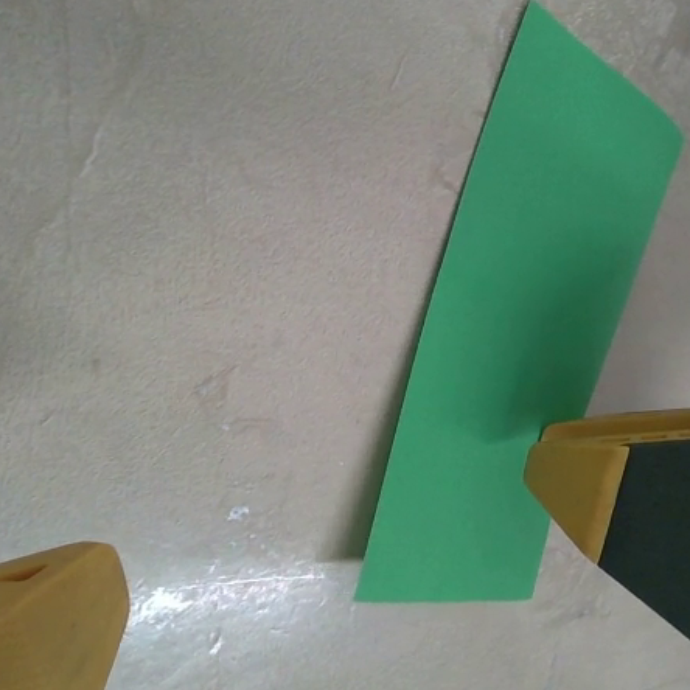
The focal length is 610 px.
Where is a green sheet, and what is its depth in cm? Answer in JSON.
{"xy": [575, 159], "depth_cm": 22.5}
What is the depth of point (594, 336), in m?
0.248
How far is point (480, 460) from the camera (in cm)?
21.4
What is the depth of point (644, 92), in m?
0.245
